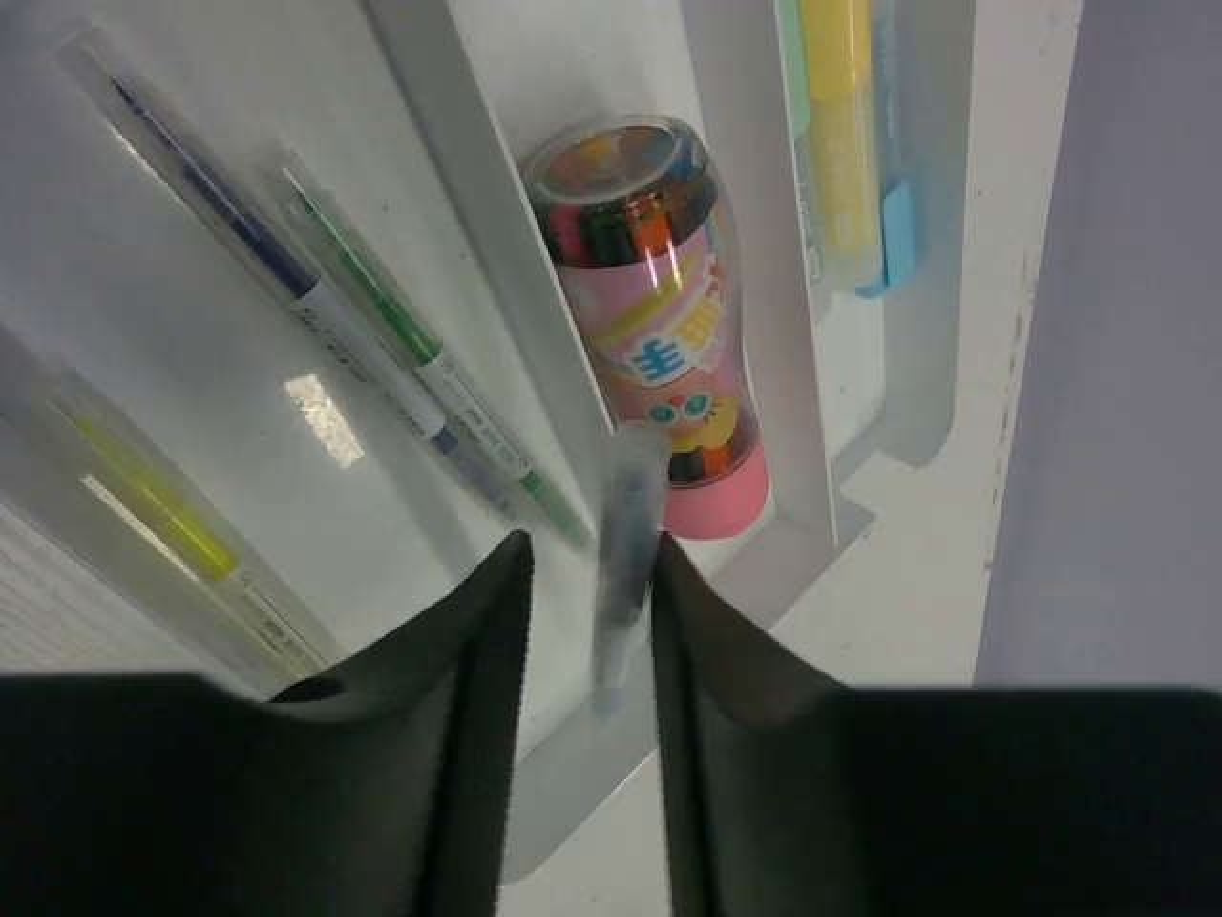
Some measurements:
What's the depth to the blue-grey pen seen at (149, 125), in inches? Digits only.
5.1
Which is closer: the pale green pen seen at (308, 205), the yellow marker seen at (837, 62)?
pale green pen
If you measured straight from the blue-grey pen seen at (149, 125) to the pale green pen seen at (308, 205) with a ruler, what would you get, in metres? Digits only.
0.030
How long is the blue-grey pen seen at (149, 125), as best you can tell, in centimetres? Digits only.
14.6
